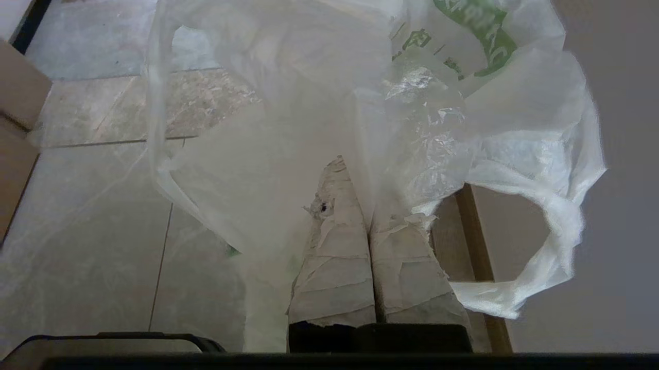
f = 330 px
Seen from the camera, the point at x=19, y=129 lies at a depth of 35.8 inches.
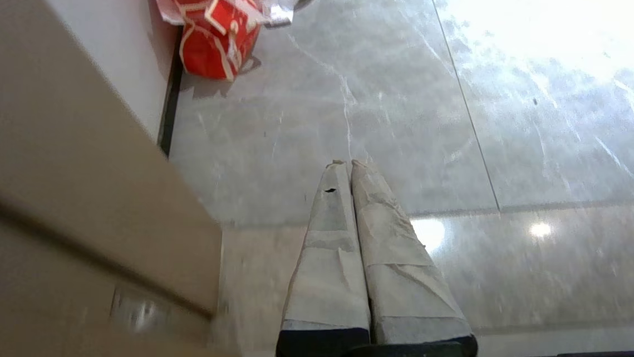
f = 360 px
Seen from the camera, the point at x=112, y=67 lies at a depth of 27.7 inches.
